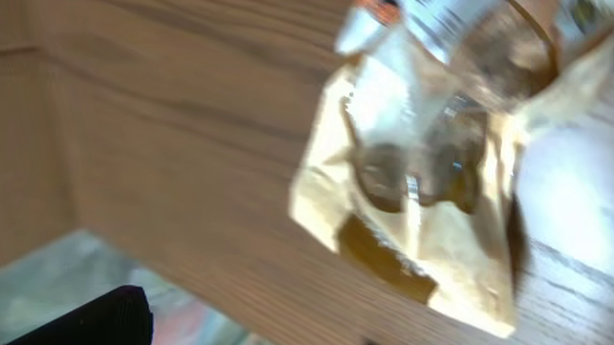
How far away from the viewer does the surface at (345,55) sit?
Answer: The camera is 22.9 centimetres from the surface at (345,55).
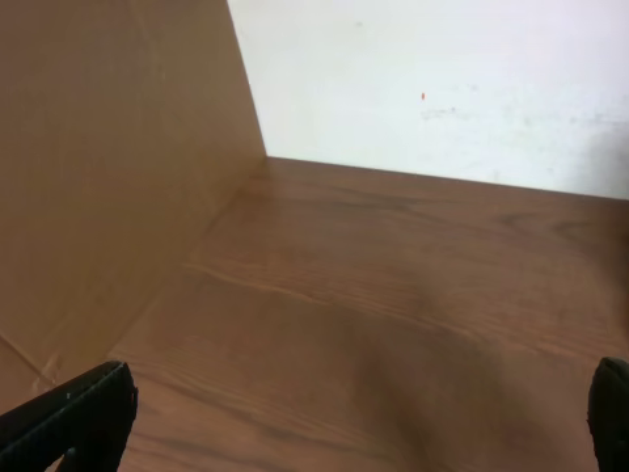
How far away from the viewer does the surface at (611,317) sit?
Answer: The camera is 55.0 centimetres from the surface at (611,317).
